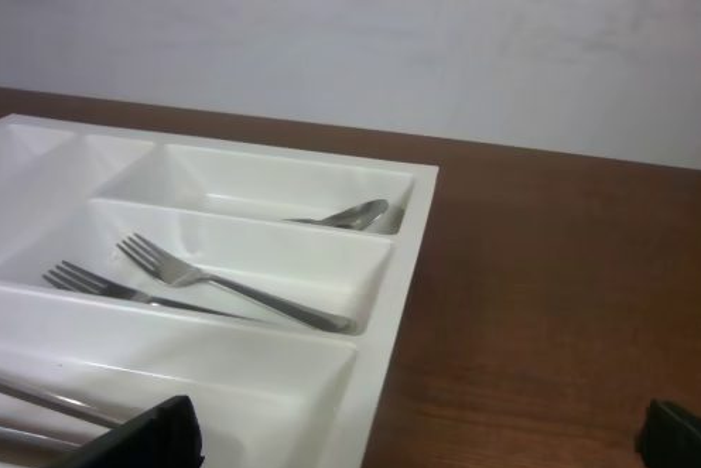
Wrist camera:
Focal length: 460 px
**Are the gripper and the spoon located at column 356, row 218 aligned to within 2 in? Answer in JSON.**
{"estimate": false}

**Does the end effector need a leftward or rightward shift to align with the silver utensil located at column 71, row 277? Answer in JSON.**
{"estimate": "left"}

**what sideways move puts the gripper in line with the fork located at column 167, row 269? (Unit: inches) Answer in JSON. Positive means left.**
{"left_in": 8.2}

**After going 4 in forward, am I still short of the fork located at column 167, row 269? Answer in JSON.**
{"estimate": true}

